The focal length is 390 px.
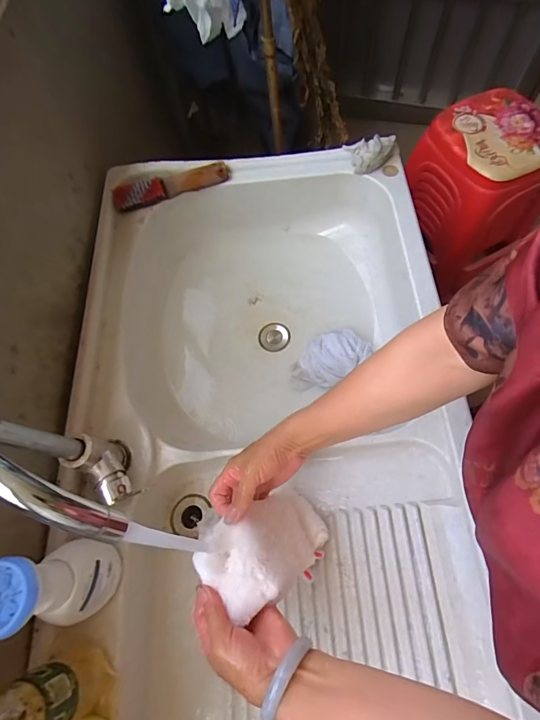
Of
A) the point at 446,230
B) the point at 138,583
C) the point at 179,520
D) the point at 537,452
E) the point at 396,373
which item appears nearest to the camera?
the point at 537,452

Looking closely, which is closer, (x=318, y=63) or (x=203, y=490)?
(x=203, y=490)

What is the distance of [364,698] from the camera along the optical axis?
1.023 ft

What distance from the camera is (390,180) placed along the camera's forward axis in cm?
73.5

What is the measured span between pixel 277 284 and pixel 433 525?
0.56 m

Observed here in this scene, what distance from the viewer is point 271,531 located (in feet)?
1.59

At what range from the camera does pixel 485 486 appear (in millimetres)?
366

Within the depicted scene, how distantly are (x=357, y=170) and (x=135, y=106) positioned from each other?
69.4 cm

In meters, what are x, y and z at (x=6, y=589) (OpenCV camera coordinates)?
(-0.243, 0.213, 0.387)

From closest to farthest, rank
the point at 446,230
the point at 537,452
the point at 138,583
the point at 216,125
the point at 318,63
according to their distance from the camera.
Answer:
the point at 537,452, the point at 138,583, the point at 318,63, the point at 446,230, the point at 216,125

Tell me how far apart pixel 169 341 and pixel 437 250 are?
0.87 metres

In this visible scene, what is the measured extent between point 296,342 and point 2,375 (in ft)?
1.63

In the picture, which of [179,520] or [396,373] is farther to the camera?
[179,520]

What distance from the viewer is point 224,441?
28.17 inches

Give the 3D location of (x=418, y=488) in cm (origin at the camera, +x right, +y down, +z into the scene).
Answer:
(21.8, 18.7, 56.1)

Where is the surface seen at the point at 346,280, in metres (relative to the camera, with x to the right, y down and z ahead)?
(0.169, -0.173, 0.835)

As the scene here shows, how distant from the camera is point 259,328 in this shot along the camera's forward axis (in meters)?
0.86

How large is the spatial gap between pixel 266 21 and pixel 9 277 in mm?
612

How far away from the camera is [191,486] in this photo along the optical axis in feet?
2.14

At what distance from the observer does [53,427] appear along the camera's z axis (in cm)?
56.8

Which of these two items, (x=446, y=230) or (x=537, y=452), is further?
(x=446, y=230)

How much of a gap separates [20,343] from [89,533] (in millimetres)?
330

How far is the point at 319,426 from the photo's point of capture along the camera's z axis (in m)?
0.43
